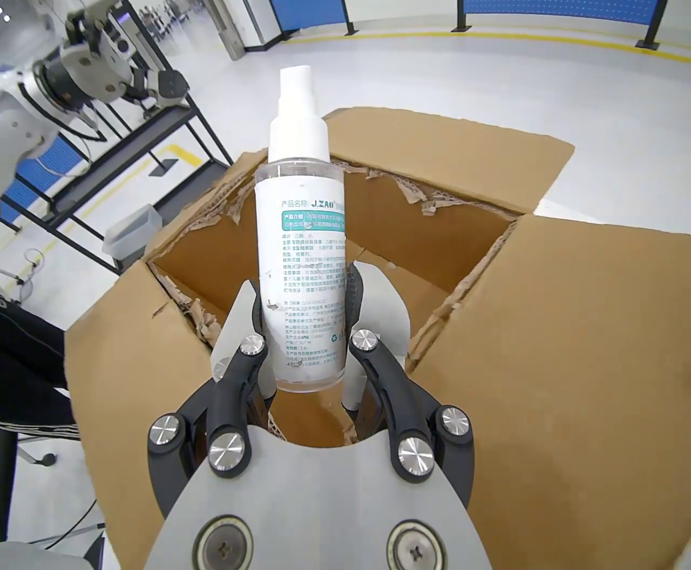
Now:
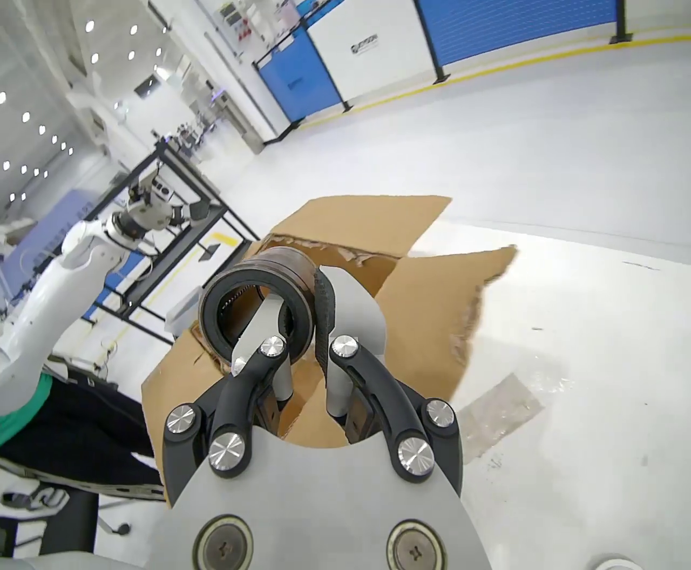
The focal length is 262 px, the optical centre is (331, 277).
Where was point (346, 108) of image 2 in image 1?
[350, 31]
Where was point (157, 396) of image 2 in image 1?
[91, 354]
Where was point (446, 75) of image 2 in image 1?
[467, 26]
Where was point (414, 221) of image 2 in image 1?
[532, 164]
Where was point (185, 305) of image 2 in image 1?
[131, 224]
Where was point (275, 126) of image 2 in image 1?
[262, 29]
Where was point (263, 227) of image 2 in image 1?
[232, 149]
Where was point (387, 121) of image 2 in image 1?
[395, 58]
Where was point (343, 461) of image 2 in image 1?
on the gripper
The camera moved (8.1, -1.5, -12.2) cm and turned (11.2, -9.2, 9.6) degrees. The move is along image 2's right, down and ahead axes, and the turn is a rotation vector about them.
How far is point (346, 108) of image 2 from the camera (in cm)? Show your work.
Same point in image 1: (350, 31)
Lens distortion: too large to triangulate
Estimated depth: about 365.1 cm
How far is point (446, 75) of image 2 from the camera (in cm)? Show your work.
Same point in image 1: (467, 26)
Lens distortion: too large to triangulate
Estimated depth: about 250.3 cm
